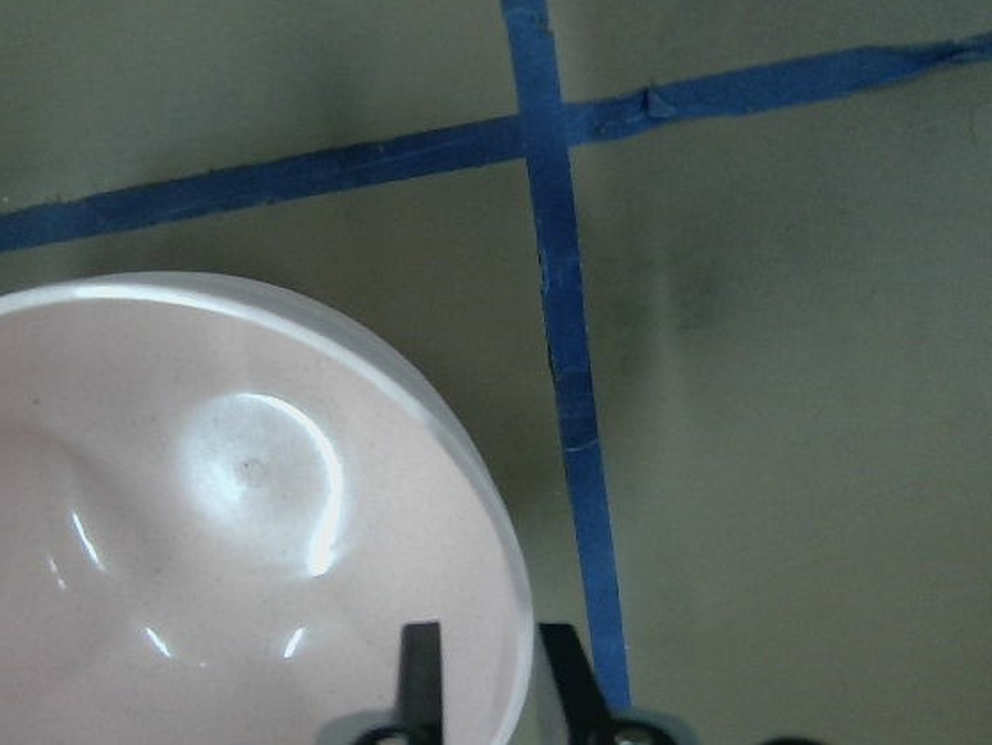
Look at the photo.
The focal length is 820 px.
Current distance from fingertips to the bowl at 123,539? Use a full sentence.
From the end effector fingertips to the bowl at 123,539 it is 4.3 inches.
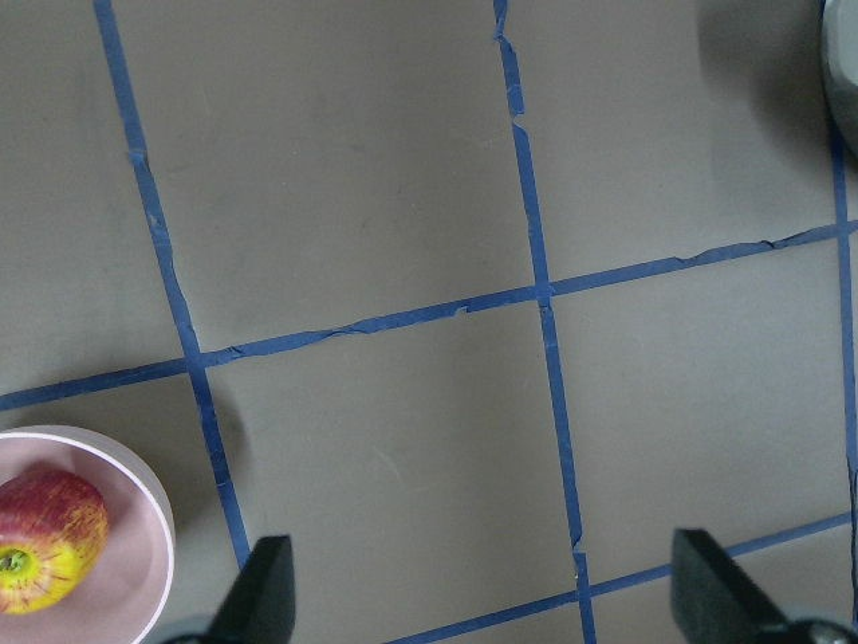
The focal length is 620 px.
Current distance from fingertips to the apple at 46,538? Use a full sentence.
From the end effector fingertips to the apple at 46,538 it is 11.3 inches.
